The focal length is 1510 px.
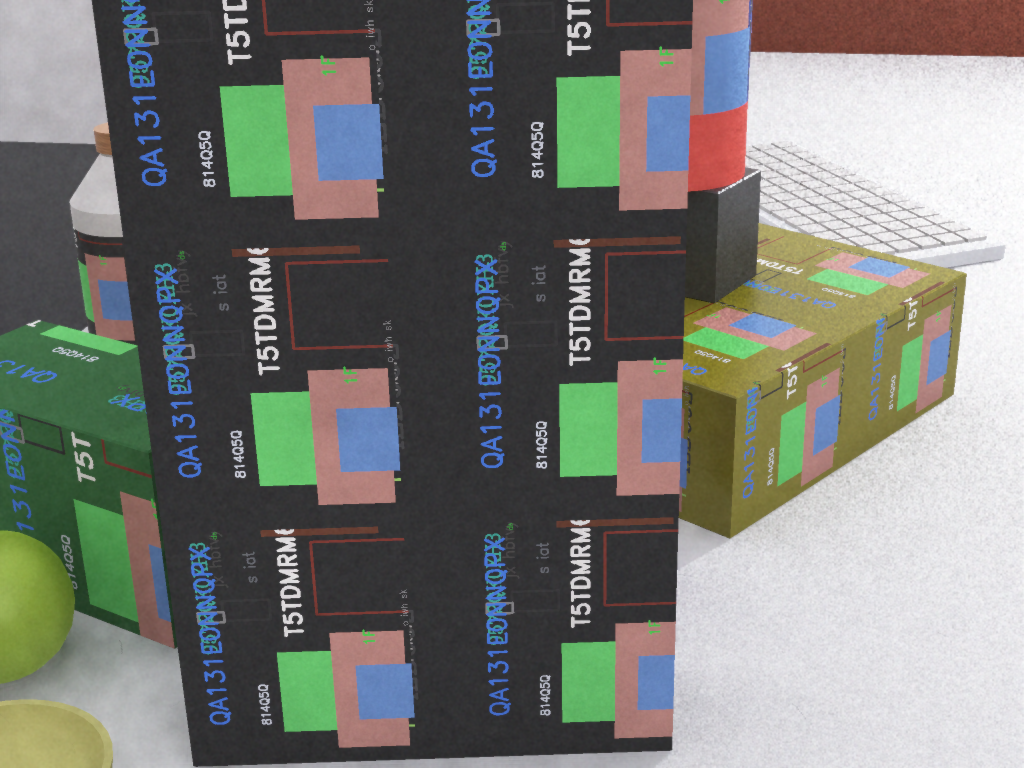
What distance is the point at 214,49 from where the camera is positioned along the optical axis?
469 millimetres

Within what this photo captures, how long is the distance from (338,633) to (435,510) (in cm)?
6.3

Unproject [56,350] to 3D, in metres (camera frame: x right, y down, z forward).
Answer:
(-0.215, -0.016, 0.714)

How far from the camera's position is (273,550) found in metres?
0.543

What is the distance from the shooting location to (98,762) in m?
0.562

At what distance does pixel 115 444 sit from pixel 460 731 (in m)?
0.186

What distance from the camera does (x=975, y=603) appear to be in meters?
0.675

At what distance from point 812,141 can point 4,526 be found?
90.1cm

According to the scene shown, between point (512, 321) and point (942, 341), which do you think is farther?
point (942, 341)

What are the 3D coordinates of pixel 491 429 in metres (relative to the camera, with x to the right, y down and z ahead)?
(-0.007, 0.016, 0.525)

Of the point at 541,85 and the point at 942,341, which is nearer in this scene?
the point at 541,85

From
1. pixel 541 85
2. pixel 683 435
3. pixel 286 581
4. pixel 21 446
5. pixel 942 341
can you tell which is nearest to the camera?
pixel 541 85

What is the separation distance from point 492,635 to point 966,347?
0.490m

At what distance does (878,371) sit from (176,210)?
433mm

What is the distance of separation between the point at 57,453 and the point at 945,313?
47.8 cm

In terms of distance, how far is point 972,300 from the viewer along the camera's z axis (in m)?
1.010

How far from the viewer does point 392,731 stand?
1.891 feet

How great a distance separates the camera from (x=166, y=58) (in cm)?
47.0

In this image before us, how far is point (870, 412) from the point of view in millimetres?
802

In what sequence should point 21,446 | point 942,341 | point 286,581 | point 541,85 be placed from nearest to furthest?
point 541,85, point 286,581, point 21,446, point 942,341

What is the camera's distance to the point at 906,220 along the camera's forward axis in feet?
3.652

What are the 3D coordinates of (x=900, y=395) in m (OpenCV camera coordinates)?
(0.211, 0.006, 0.823)

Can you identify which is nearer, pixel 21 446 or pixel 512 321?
pixel 512 321
